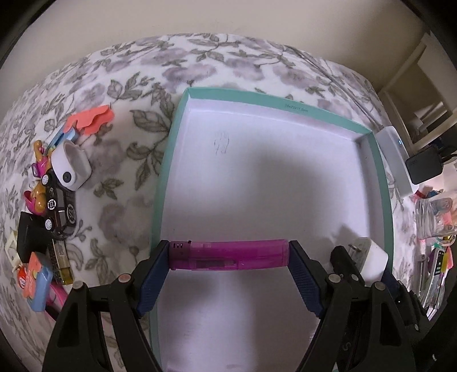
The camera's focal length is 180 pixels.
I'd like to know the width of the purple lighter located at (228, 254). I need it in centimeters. Something like 1.7 cm.
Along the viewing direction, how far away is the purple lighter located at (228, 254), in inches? Estimated at 3.8 in.
